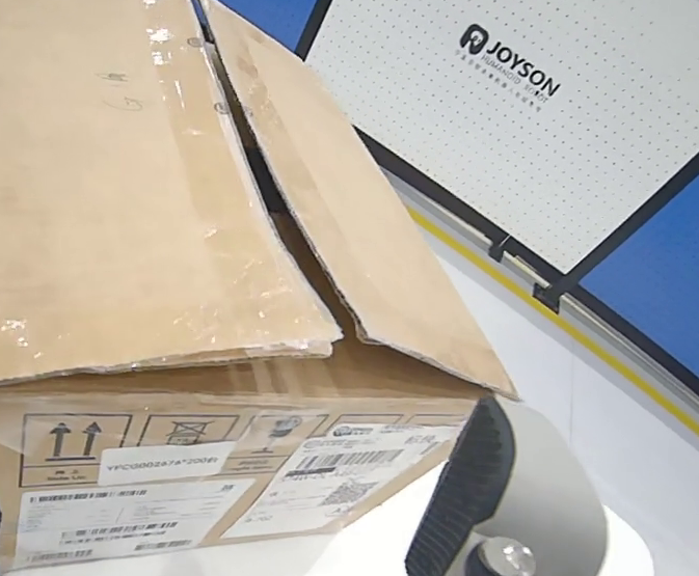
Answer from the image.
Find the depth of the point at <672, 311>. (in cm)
239.8 cm or so.
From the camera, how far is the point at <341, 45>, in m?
The depth is 2.354 m.
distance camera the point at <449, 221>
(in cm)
247.4 cm or so.
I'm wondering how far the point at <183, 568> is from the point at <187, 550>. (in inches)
Around 0.4 in, point to point.
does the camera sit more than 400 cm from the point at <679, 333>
no
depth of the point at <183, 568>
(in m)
0.259 m, roughly.
